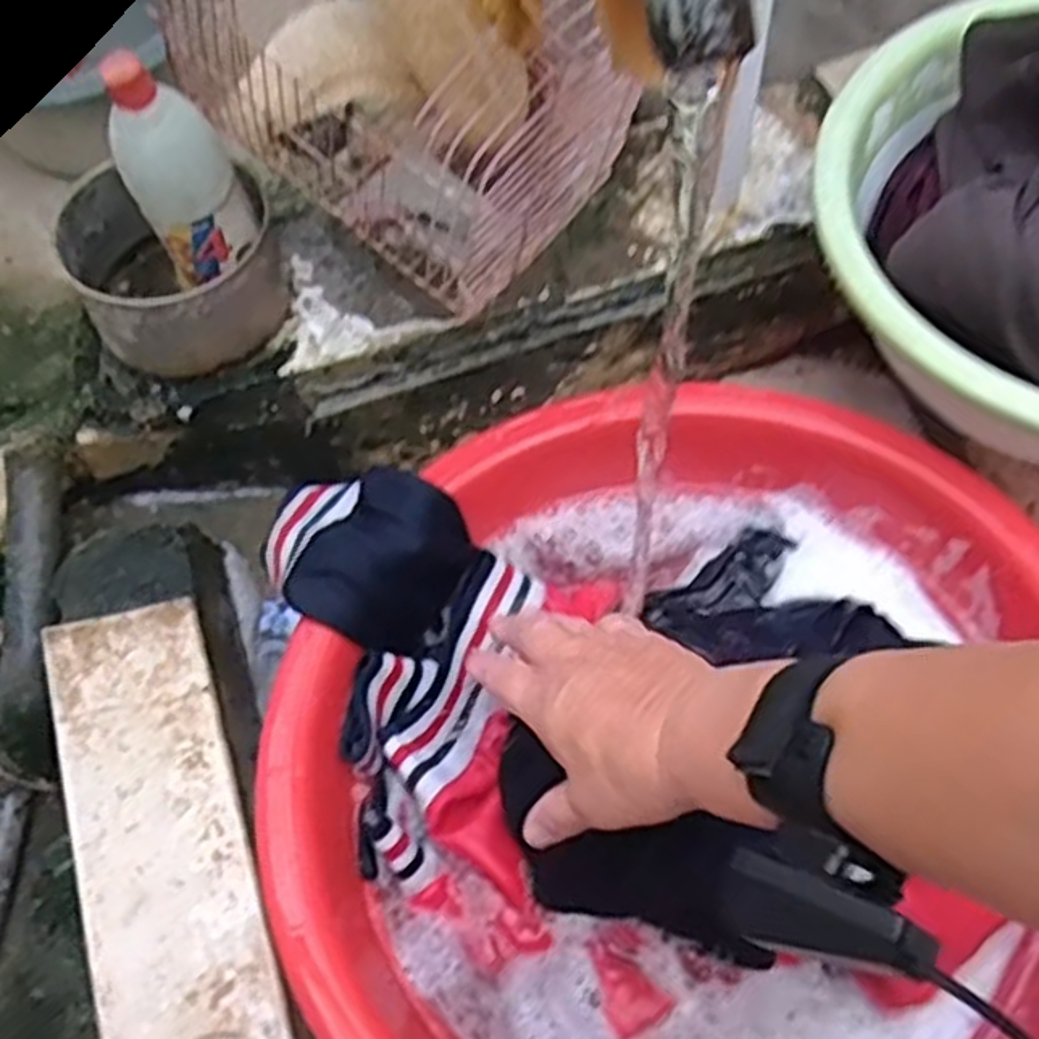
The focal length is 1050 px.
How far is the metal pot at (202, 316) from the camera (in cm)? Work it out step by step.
Edge pixels: (61, 267), (283, 267)
Actual span ~ 14.7 cm
Apparent span = 283 - 61 = 222 px
Distance = focal length * actual span / apparent span = 1050 * 14.7 / 222 = 69.5 cm
